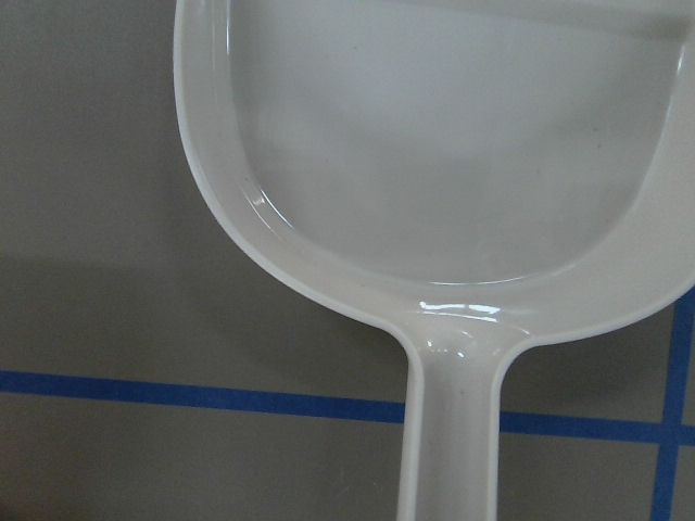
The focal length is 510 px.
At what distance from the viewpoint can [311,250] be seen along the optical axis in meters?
0.225

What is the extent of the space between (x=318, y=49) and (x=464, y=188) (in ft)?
0.294

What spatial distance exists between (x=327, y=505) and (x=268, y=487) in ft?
0.094

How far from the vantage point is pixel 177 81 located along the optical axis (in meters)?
0.180

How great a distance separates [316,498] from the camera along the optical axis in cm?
23.6

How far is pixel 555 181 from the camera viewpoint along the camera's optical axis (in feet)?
0.757

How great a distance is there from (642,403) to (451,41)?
0.624 feet

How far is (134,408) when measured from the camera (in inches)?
9.07

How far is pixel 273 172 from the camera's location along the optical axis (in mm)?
226

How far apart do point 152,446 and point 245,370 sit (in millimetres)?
56

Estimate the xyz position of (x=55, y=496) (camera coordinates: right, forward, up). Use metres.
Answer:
(-0.135, 0.231, -0.107)

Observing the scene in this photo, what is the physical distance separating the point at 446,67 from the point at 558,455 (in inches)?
7.37

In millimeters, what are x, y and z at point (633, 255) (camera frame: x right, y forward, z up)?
(122, 215, 3)

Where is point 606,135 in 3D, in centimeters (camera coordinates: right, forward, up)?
(11.8, 23.1, 5.9)

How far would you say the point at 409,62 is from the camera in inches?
8.86

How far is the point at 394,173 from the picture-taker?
8.97 inches

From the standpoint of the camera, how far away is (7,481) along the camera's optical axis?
0.755 ft

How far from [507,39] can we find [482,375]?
0.151 meters
